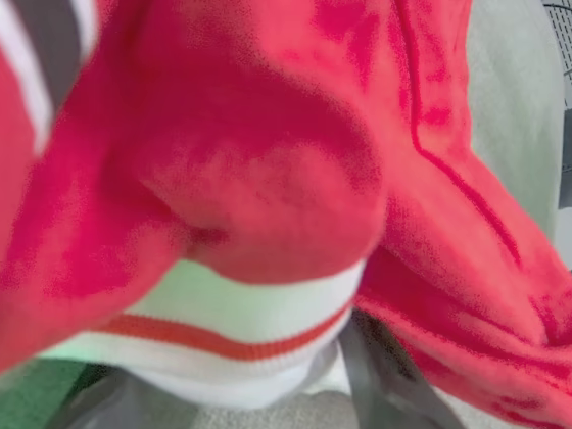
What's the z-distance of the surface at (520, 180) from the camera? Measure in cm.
25.3 cm
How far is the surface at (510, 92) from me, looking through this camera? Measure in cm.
27.2 cm
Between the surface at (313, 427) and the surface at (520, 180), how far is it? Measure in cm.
17.8 cm
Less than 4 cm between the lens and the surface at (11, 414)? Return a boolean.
false
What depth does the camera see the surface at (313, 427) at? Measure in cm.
13.0 cm
